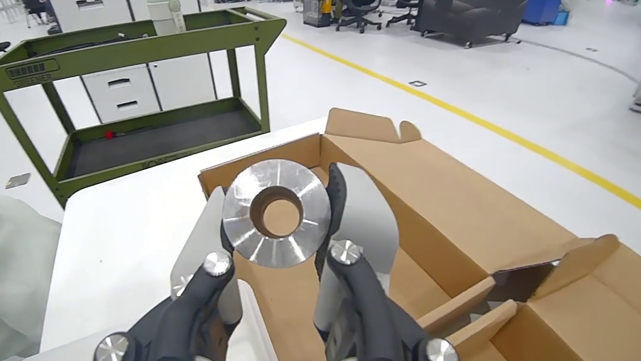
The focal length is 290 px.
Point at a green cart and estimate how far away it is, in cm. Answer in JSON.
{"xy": [108, 151], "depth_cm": 97.7}
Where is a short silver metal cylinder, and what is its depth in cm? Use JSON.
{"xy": [242, 229], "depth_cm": 10.4}
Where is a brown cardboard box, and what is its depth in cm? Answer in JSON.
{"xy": [592, 349], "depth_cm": 21.7}
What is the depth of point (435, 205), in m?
0.36
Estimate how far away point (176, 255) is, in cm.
40.6
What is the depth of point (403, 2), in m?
3.88
